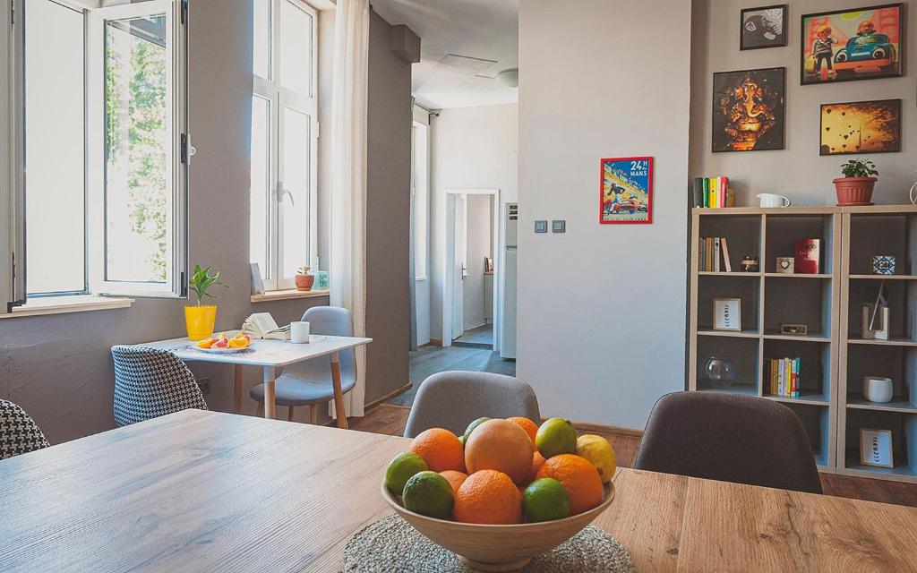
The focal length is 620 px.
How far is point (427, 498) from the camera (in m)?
0.724
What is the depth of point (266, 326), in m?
3.188
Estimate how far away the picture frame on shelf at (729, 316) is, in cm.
362.7
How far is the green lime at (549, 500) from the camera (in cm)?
71.5
